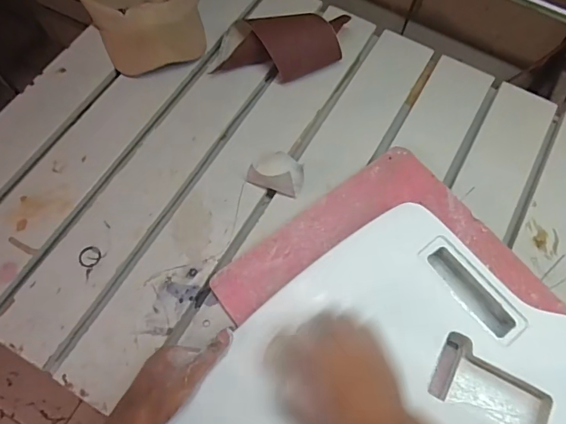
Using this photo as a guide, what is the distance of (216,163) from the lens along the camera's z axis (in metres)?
0.614

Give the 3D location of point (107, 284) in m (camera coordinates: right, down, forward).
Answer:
(-0.221, 0.092, 0.554)

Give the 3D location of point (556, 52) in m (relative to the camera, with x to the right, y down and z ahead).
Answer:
(0.474, -0.277, 0.759)

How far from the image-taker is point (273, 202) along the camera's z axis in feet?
1.975

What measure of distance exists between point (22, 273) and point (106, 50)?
1.200 feet

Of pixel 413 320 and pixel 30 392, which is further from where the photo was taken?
pixel 30 392

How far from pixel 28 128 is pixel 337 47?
466 mm

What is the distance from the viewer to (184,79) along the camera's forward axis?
0.673 meters

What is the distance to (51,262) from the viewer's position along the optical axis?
1.839 ft

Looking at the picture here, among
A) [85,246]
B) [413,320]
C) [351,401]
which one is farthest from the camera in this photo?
[85,246]

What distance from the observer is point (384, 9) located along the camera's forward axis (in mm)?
868

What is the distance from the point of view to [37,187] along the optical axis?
597mm

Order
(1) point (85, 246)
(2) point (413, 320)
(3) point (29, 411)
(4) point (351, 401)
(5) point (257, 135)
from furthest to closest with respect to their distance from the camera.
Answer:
(3) point (29, 411)
(5) point (257, 135)
(1) point (85, 246)
(2) point (413, 320)
(4) point (351, 401)

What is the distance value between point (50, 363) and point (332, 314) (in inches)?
13.29

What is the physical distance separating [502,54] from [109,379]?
863 millimetres

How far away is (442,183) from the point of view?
1.983ft

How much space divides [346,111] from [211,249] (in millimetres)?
295

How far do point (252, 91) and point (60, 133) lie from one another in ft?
0.944

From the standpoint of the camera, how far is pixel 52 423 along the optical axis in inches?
47.05

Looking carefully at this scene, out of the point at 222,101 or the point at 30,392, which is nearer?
the point at 222,101

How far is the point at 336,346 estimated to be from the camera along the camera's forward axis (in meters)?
0.418

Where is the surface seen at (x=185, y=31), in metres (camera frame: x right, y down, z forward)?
(-0.151, -0.279, 0.678)

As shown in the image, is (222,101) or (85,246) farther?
(222,101)
